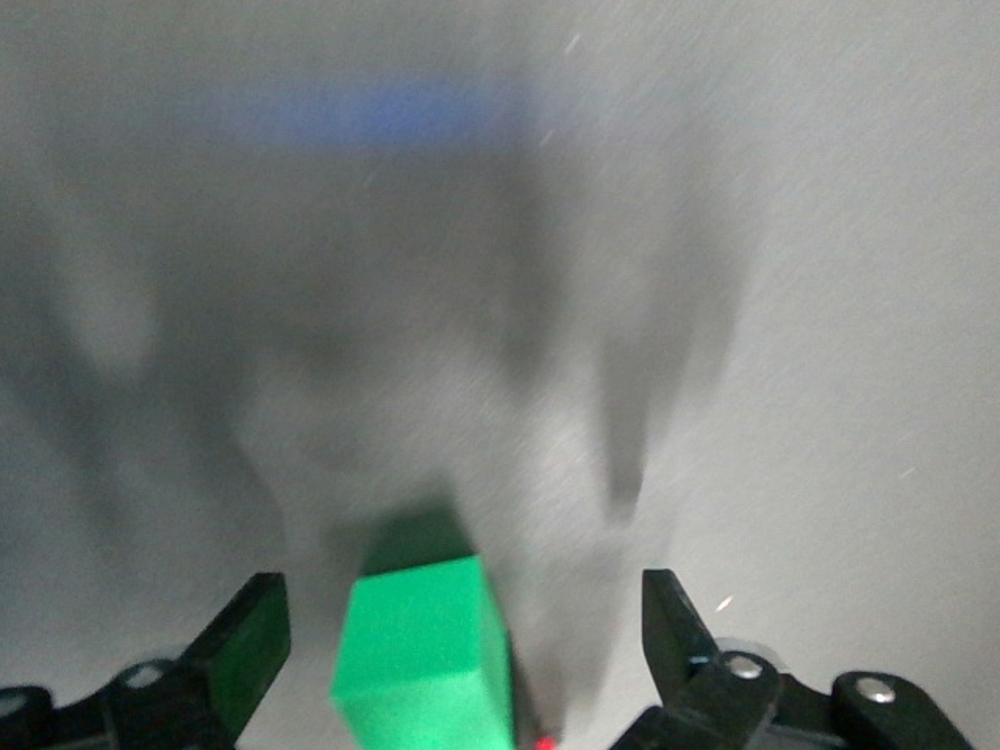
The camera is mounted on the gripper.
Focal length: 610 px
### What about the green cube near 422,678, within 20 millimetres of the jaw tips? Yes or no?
No

